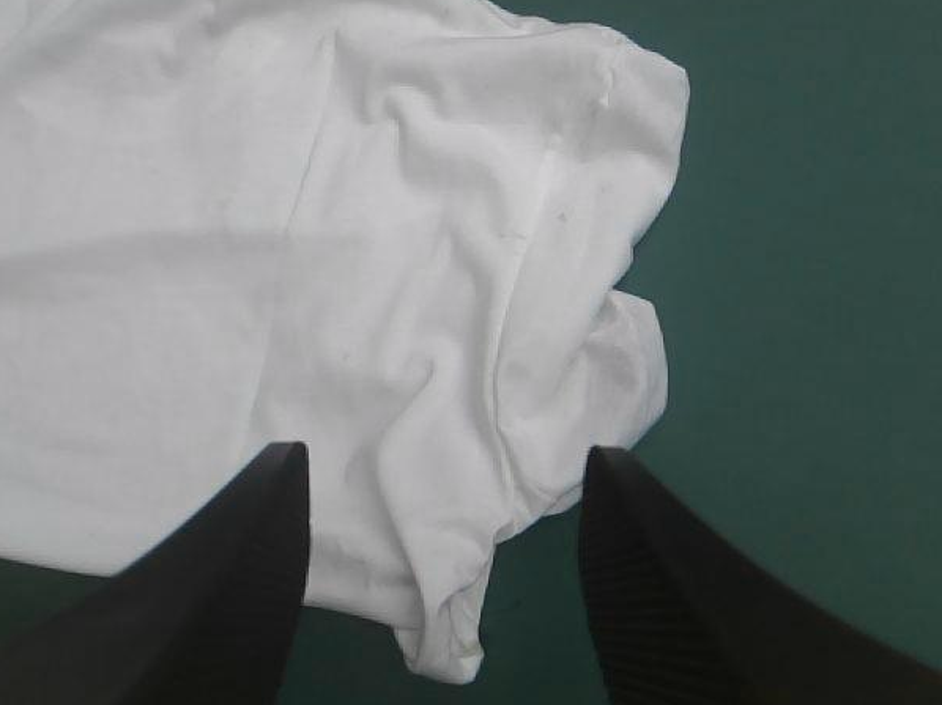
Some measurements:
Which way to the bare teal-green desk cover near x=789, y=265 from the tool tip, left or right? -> right
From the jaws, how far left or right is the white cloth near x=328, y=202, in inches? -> left: 2.1
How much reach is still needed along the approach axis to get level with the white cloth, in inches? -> 10.5
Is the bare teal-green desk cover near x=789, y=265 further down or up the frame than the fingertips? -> Up.
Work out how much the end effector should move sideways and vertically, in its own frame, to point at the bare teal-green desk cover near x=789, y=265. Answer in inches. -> right: 6.1, down: 1.5
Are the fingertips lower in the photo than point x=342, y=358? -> Yes.
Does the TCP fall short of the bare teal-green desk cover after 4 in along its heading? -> Yes.
